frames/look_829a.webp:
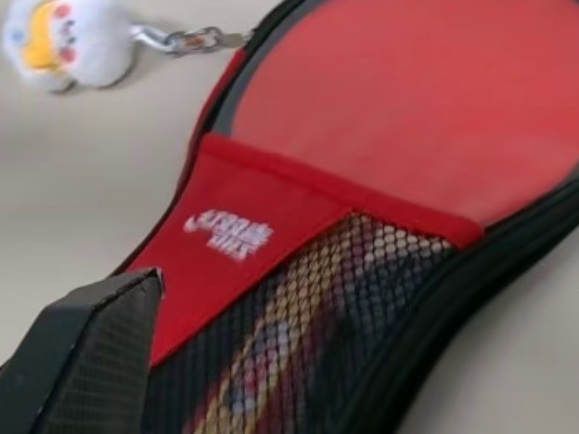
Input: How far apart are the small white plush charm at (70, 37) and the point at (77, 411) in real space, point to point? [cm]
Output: About 28.7cm.
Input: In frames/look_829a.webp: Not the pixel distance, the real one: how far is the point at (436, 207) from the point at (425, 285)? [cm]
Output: It comes to 4.0cm.
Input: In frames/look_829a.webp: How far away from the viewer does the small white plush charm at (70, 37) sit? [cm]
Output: It's roughly 32.1cm from the lens.
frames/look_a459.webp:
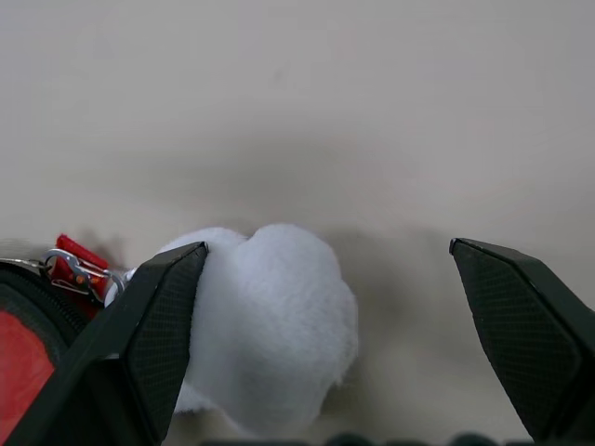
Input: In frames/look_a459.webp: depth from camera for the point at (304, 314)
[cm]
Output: Estimated at 9.2cm.
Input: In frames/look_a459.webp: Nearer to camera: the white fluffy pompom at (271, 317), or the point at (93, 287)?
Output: The white fluffy pompom at (271, 317) sits closer.
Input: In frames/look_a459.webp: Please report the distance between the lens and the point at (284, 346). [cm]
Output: That's 8.5cm.
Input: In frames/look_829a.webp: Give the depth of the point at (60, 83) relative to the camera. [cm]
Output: Depth: 34.8cm.
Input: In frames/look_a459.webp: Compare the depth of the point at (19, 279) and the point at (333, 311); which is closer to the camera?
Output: The point at (333, 311) sits closer.
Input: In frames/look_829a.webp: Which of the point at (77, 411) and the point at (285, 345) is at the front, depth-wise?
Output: The point at (77, 411) sits closer.
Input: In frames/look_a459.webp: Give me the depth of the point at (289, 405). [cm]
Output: That's 8.3cm.
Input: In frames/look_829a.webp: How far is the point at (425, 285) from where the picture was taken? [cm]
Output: The camera is 20.8cm from the point at (425, 285).
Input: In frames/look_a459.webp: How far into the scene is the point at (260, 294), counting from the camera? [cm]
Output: About 9.1cm.
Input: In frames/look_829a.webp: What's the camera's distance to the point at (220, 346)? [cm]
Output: About 21.6cm.
